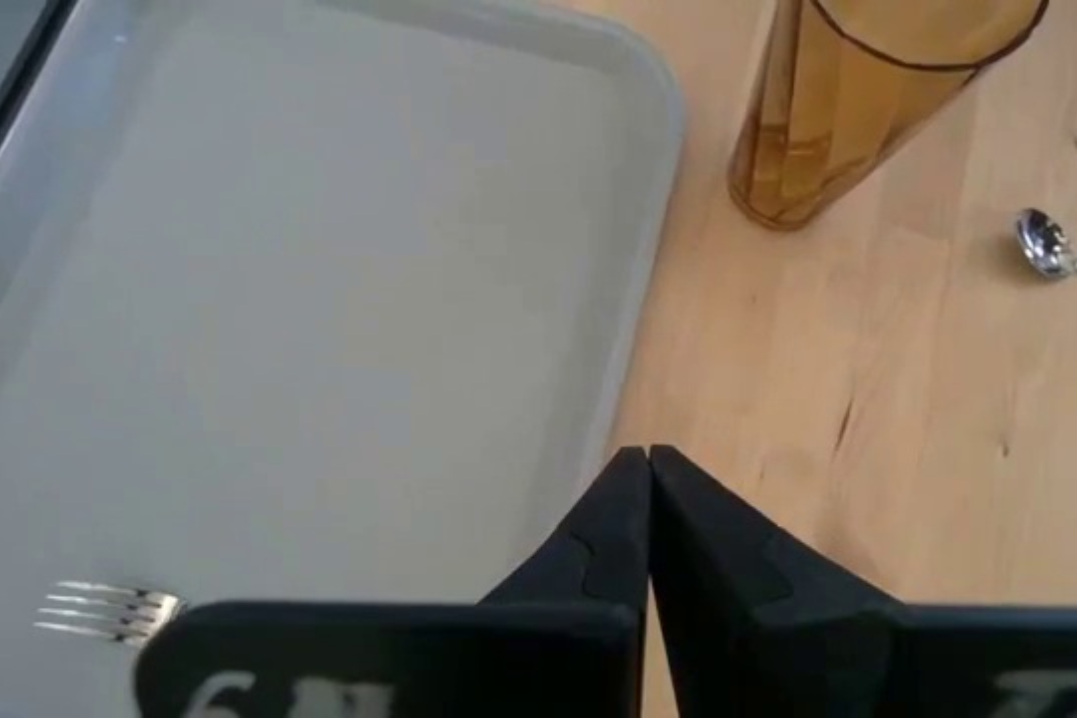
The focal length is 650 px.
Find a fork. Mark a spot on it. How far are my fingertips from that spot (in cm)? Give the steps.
Where the fingertips would meet: at (636, 479), depth ≈ 11.0 cm
Fork: at (110, 611), depth ≈ 31.2 cm
Forward = object depth - fingertip depth = 31.2 - 11.0 = 20.2 cm
Right of the fingertips ≈ -23.8 cm
Down from the fingertips ≈ 10.0 cm
Total distance = √(forward² + right² + down²) = √(20.2² + (-23.8)² + 10.0²) = 32.8 cm
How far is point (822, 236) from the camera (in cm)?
37.4
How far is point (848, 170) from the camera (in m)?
0.296
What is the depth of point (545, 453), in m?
0.338
